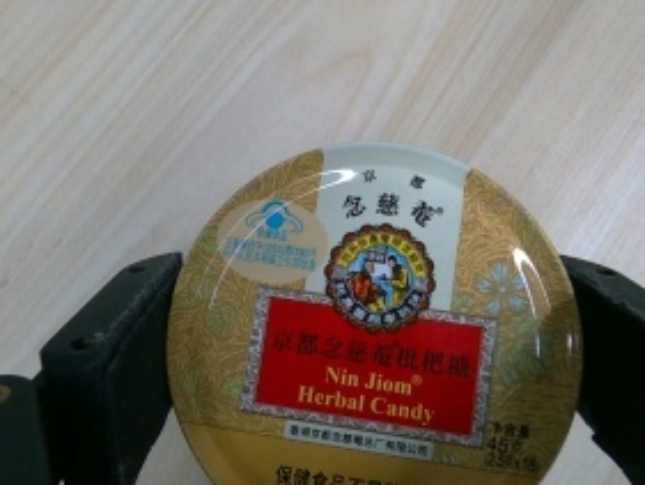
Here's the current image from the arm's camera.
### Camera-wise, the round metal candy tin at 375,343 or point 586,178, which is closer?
The round metal candy tin at 375,343.

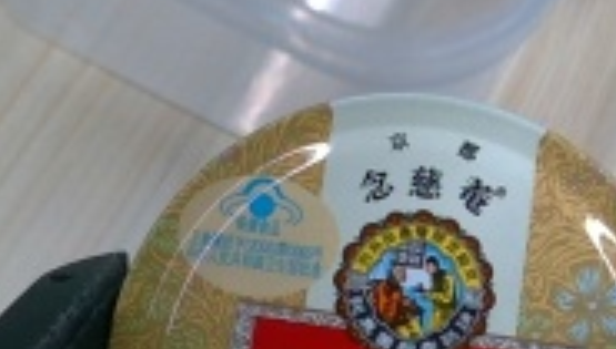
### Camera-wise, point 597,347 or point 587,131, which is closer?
Point 597,347.

